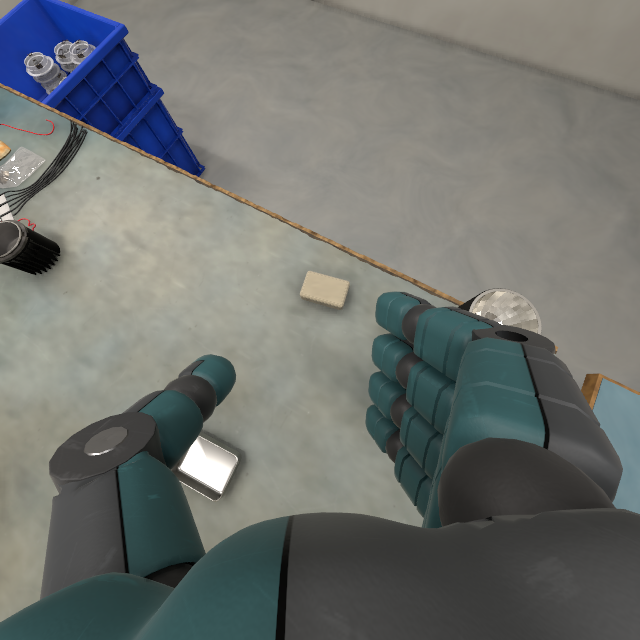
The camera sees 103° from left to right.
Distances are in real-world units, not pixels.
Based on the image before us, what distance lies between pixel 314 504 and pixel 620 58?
242.4cm

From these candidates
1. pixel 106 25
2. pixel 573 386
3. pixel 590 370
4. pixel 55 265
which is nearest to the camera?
pixel 573 386

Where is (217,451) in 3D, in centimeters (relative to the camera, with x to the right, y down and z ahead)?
(-14.4, 18.5, 35.6)

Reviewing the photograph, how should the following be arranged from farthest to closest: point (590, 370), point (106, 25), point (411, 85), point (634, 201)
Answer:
point (411, 85) → point (634, 201) → point (590, 370) → point (106, 25)

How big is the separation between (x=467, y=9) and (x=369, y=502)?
7.804 ft

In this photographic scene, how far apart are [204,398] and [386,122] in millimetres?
1806

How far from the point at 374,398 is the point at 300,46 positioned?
2326 millimetres

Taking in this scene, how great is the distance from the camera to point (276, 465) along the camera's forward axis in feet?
1.15

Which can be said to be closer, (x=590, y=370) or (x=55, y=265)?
(x=55, y=265)

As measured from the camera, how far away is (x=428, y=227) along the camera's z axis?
1.27 meters

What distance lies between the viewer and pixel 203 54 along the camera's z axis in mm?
1653

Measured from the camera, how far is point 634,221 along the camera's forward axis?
1220mm

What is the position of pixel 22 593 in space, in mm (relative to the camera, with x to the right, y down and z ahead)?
(-386, 355, 328)

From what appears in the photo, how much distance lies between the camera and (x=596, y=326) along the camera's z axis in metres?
1.11

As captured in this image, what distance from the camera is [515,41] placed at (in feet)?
4.69

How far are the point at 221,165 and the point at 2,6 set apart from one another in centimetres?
184.7

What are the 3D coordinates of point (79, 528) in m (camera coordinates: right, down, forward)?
(-0.064, 0.056, 0.067)

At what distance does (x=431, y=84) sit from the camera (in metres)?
1.49

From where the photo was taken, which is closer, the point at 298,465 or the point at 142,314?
the point at 298,465

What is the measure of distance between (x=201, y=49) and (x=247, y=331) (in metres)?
2.30

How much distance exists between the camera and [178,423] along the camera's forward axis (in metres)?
0.11

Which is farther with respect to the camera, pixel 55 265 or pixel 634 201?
pixel 634 201

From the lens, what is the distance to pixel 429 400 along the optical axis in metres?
0.12
